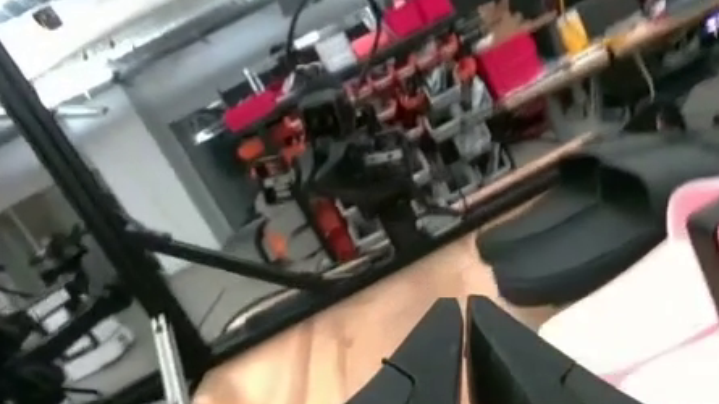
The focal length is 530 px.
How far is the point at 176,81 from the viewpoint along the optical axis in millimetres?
4888

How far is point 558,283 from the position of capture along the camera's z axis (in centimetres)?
37.2

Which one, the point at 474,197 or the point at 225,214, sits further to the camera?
the point at 225,214

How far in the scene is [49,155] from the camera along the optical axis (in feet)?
2.41

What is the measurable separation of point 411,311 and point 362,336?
2.64 inches

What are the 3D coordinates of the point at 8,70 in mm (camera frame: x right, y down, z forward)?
(-445, -167, 719)

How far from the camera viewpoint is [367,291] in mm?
772

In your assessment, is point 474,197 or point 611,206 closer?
point 611,206

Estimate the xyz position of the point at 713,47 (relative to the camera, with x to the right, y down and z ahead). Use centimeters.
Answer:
(209.9, -92.0, 294.6)

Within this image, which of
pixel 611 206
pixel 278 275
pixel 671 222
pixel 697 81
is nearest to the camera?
pixel 671 222

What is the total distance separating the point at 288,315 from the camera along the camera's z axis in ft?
2.60

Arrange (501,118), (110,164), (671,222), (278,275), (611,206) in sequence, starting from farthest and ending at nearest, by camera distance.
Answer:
(110,164), (501,118), (278,275), (611,206), (671,222)

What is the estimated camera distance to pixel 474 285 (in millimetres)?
606

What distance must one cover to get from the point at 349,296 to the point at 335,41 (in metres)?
1.81

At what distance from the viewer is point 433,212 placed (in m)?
0.81

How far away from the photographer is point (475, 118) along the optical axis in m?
2.36

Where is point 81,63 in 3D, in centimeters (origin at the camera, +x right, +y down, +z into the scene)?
(-236.4, -117.6, 477.0)

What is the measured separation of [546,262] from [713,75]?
128.98 inches

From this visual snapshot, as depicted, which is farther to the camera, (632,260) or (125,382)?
(125,382)

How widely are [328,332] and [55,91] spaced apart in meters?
4.93

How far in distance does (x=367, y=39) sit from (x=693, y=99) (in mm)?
2209

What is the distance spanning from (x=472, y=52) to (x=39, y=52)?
12.352 feet

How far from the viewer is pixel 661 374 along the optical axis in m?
0.24
